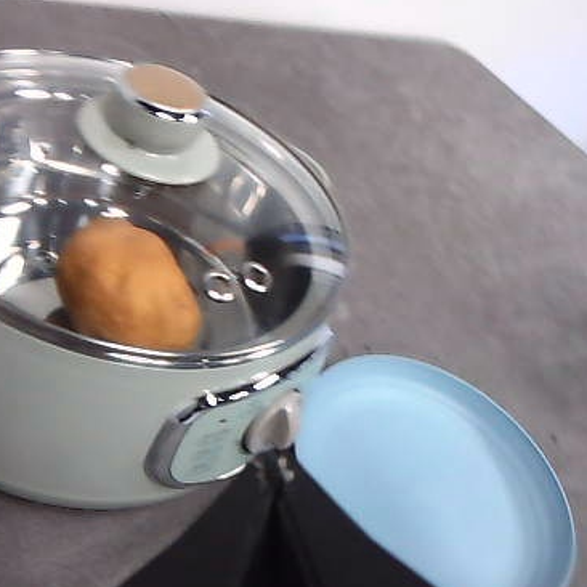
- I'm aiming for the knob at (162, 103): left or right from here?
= left
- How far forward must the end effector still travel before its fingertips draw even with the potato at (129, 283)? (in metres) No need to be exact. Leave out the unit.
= 0.24
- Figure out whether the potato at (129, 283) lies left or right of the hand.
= left
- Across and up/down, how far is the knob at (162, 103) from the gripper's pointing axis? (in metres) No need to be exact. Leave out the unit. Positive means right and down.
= -0.05, -0.05
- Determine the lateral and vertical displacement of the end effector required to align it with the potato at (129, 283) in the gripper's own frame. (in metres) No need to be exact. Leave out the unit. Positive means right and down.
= -0.07, 0.04
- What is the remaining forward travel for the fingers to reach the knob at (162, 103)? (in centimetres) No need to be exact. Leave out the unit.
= 23
